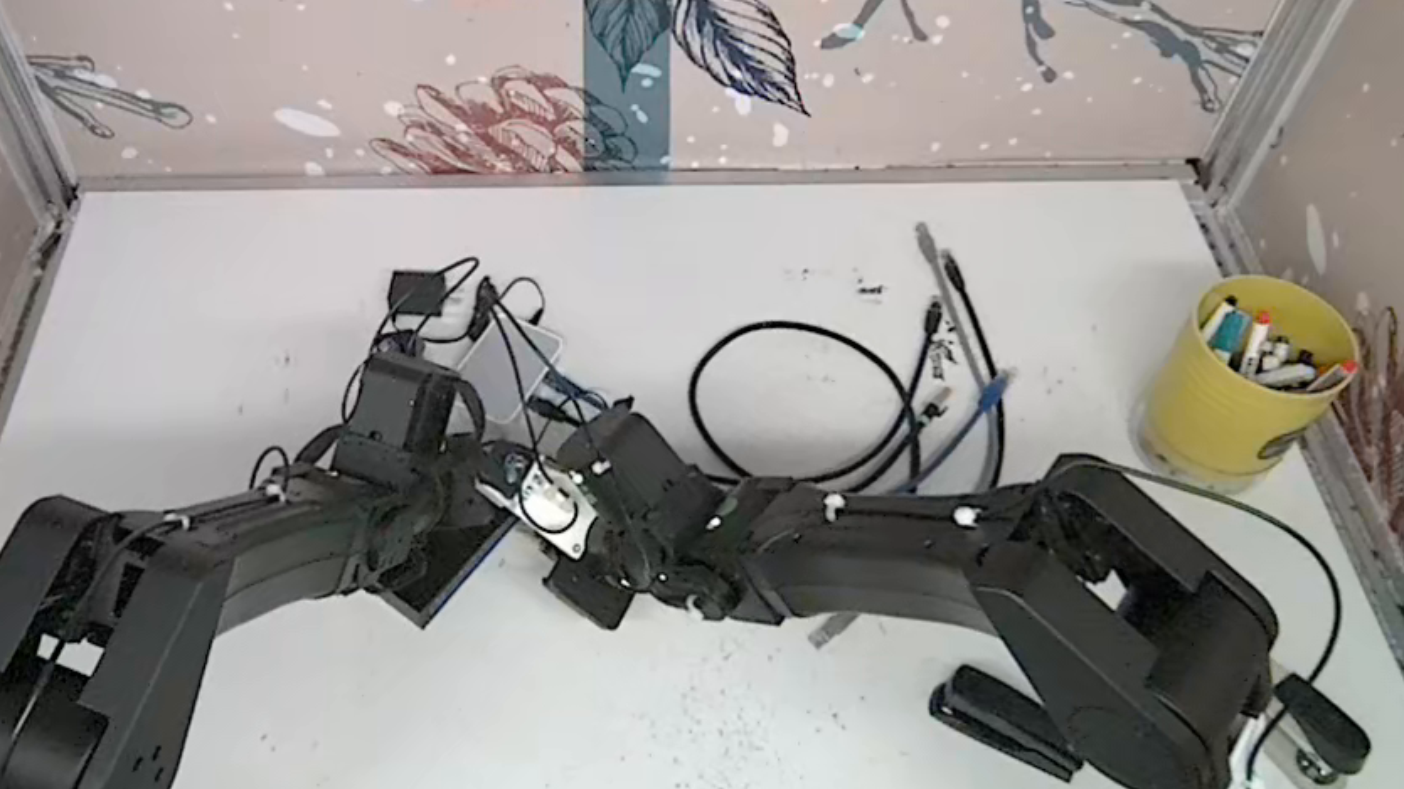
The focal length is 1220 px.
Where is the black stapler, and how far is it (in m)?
(990, 710), 0.856 m
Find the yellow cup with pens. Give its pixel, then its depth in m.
(1256, 362), 0.940 m
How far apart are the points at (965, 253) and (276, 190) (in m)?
0.696
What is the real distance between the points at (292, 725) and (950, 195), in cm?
83.9
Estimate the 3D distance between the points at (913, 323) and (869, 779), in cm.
42.4
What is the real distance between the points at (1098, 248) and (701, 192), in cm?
39.5
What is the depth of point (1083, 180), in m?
1.268
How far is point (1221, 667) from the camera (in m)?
0.523
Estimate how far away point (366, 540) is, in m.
0.708
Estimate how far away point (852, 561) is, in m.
0.629
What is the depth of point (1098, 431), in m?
1.085
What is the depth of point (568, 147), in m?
1.280
